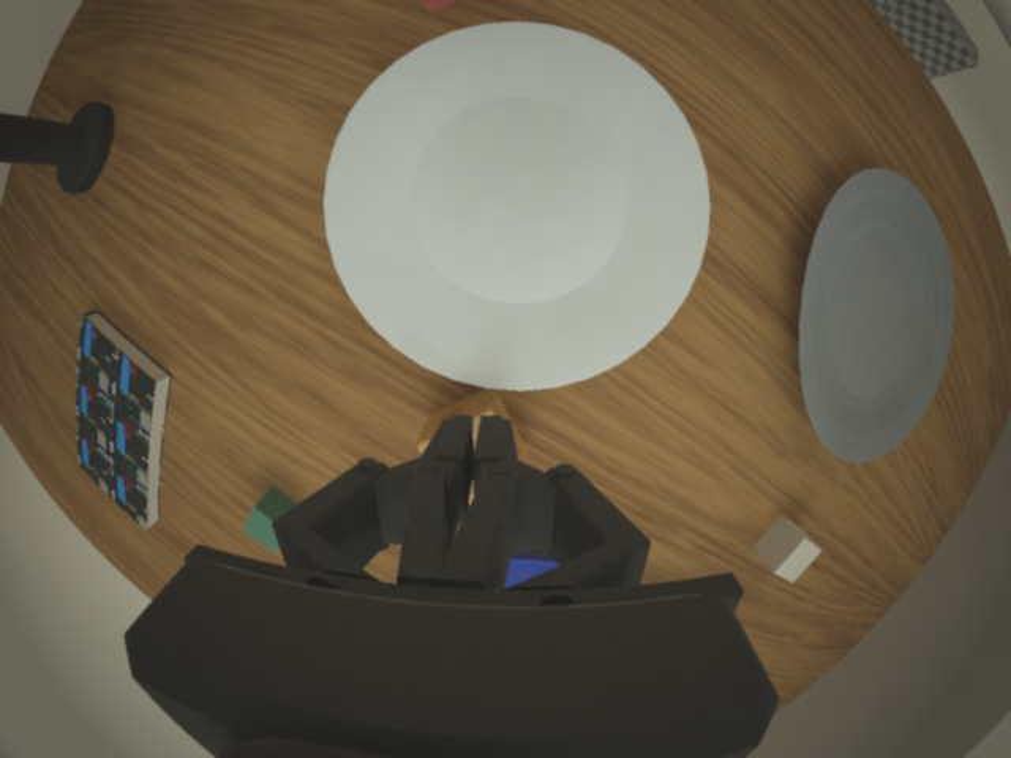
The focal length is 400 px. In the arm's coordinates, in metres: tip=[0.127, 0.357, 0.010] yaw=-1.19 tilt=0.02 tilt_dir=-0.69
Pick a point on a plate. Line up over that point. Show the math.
Plate: at (517, 206)
Where the gripper would land: (487, 370)
Gap right in the picture ≈ 0.016 m
Gap up in the picture ≈ 0.093 m
Picture right, in the arm's axes = (cos(yaw), sin(yaw)) = (cos(-1.19), sin(-1.19)) = (0.372, -0.928)
Picture up, in the arm's axes = (-sin(yaw), cos(yaw)) = (0.928, 0.372)
Move = gap right · picture right + gap up · picture up = 0.016 · (0.372, -0.928) + 0.093 · (0.928, 0.372) = (0.092, 0.020) m
New position = tip + move = (0.127, 0.357) + (0.092, 0.020) = (0.219, 0.377) m
Distance to move = √(0.092² + 0.020²) = 0.094 m
Lined up to begin with (within 0.02 m)? 0.094 ≥ 0.02, so no
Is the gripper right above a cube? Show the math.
Cube: at (787, 548)
Where the gripper would land: (487, 370)
Gap right in the picture ≈ 0.246 m
Gap up in the picture ≈ -0.145 m
Picture right, in the arm's axes = (cos(yaw), sin(yaw)) = (cos(-1.19), sin(-1.19)) = (0.372, -0.928)
Picture up, in the arm's axes = (-sin(yaw), cos(yaw)) = (0.928, 0.372)
Move = gap right · picture right + gap up · picture up = 0.246 · (0.372, -0.928) + (-0.145) · (0.928, 0.372) = (-0.043, -0.282) m
New position = tip + move = (0.127, 0.357) + (-0.043, -0.282) = (0.084, 0.075) m
Distance to move = √((-0.043)² + (-0.282)²) = 0.285 m
Lined up (within 0.02 m)? 0.285 ≥ 0.02, so no
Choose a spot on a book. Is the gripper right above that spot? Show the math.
Book: at (120, 417)
Where the gripper would land: (487, 370)
Gap right in the picture ≈ -0.322 m
Gap up in the picture ≈ -0.042 m
Picture right, in the arm's axes = (cos(yaw), sin(yaw)) = (cos(-1.19), sin(-1.19)) = (0.372, -0.928)
Picture up, in the arm's axes = (-sin(yaw), cos(yaw)) = (0.928, 0.372)
Move = gap right · picture right + gap up · picture up = -0.322 · (0.372, -0.928) + (-0.042) · (0.928, 0.372) = (-0.159, 0.283) m
New position = tip + move = (0.127, 0.357) + (-0.159, 0.283) = (-0.032, 0.640) m
Distance to move = √((-0.159)² + 0.283²) = 0.325 m
Lined up (within 0.02 m)? 0.325 ≥ 0.02, so no
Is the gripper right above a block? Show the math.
Block: at (266, 515)
Where the gripper would land: (487, 370)
Gap right in the picture ≈ -0.160 m
Gap up in the picture ≈ -0.105 m
Picture right, in the arm's axes = (cos(yaw), sin(yaw)) = (cos(-1.19), sin(-1.19)) = (0.372, -0.928)
Picture up, in the arm's axes = (-sin(yaw), cos(yaw)) = (0.928, 0.372)
Move = gap right · picture right + gap up · picture up = -0.160 · (0.372, -0.928) + (-0.105) · (0.928, 0.372) = (-0.157, 0.109) m
New position = tip + move = (0.127, 0.357) + (-0.157, 0.109) = (-0.030, 0.466) m
Distance to move = √((-0.157)² + 0.109²) = 0.191 m
Lined up (within 0.02 m)? 0.191 ≥ 0.02, so no
